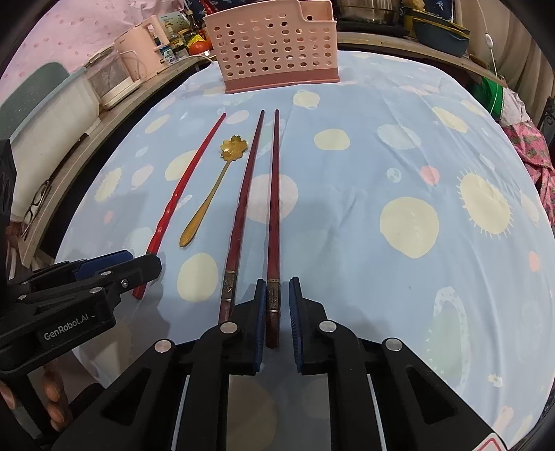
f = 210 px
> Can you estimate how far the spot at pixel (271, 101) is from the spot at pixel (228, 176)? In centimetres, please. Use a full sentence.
Taking depth into account, the spot at pixel (228, 176) and the spot at pixel (271, 101) are 13.9 cm apart.
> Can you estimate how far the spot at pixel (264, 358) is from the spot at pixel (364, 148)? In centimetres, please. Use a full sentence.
Taking depth into account, the spot at pixel (364, 148) and the spot at pixel (264, 358) are 18.1 cm apart.
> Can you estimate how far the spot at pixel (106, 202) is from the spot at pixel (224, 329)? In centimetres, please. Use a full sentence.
Taking depth into account, the spot at pixel (224, 329) and the spot at pixel (106, 202) are 26.3 cm apart.
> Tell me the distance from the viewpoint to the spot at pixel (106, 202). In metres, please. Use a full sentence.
Measured from the camera, the spot at pixel (106, 202) is 0.216 m away.
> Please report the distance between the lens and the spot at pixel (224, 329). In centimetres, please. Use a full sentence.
From the viewpoint of this photo, the spot at pixel (224, 329) is 7.5 cm away.
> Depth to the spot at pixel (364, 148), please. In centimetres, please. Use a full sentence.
From the lens, the spot at pixel (364, 148) is about 17.2 cm away.
